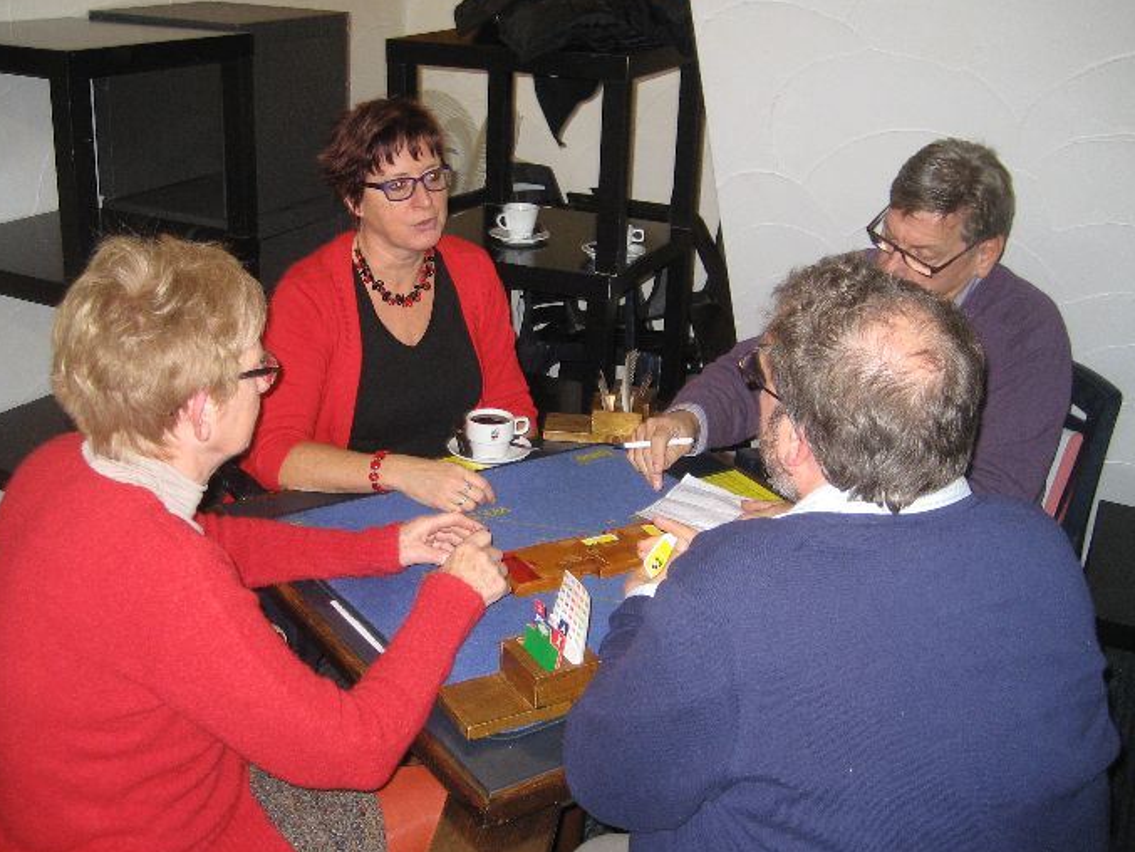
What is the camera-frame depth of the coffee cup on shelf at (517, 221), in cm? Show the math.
Edges: (495, 221), (537, 221)
True size across the view ≈ 10.9 cm
Apparent size = 537 − 495 = 42 px
Focal length ≈ 1050 px
Depth = focal length × true size / apparent size = 1050 × 10.9 / 42 = 272.5 cm
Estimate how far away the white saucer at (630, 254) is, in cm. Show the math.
Edges: (580, 250), (645, 253)
True size across the view ≈ 16.8 cm
Apparent size = √((645 − 580)² + (253 − 250)²) = 65 px
Depth = focal length × true size / apparent size = 1050 × 16.8 / 65 = 271.4 cm
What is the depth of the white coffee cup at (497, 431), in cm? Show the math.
Edges: (463, 428), (530, 428)
True size across the view ≈ 11.8 cm
Apparent size = 530 − 463 = 67 px
Depth = focal length × true size / apparent size = 1050 × 11.8 / 67 = 184.9 cm
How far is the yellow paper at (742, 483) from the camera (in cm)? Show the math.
Edges: (714, 472), (776, 499)
True size across the view ≈ 11.7 cm
Apparent size = √((776 − 714)² + (499 − 472)²) = 68 px
Depth = focal length × true size / apparent size = 1050 × 11.7 / 68 = 180.7 cm
